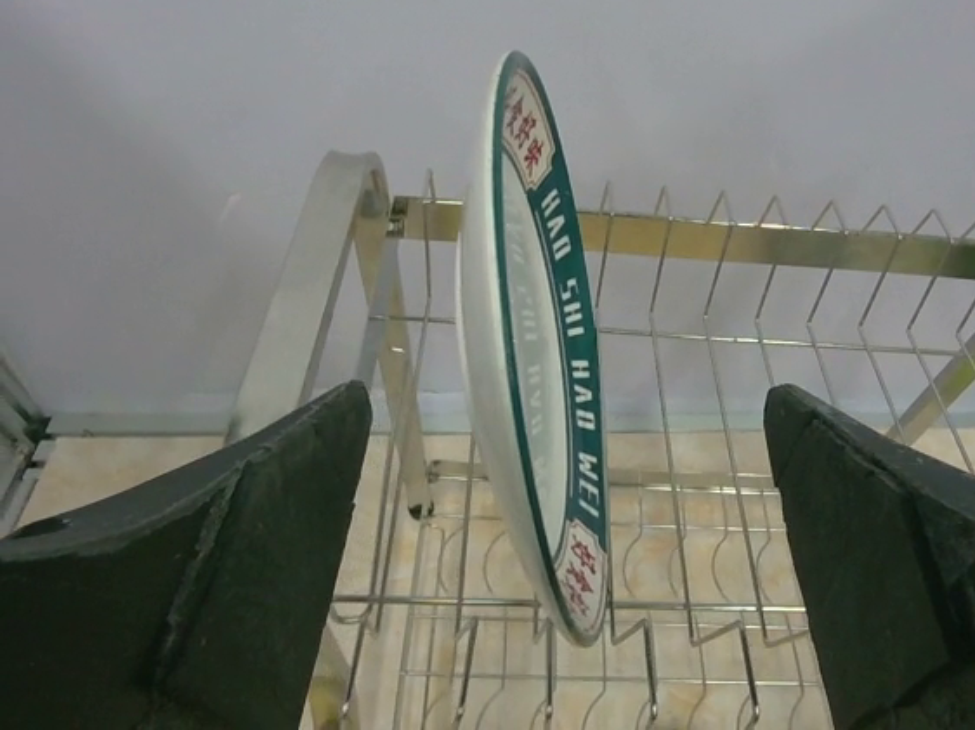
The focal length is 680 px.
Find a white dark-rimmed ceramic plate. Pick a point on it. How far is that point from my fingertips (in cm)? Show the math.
Where the fingertips would meet: at (568, 402), depth ≈ 14.9 cm
White dark-rimmed ceramic plate: at (523, 283), depth ≈ 27.9 cm
Ahead = object depth - fingertip depth = 27.9 - 14.9 = 13.0 cm
Right of the fingertips ≈ -1.8 cm
Down from the fingertips ≈ -3.2 cm
Distance = √(ahead² + right² + down²) = √(13.0² + (-1.8)² + (-3.2)²) = 13.5 cm
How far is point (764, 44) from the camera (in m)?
0.437
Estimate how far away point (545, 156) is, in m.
0.288
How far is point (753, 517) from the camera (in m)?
0.655
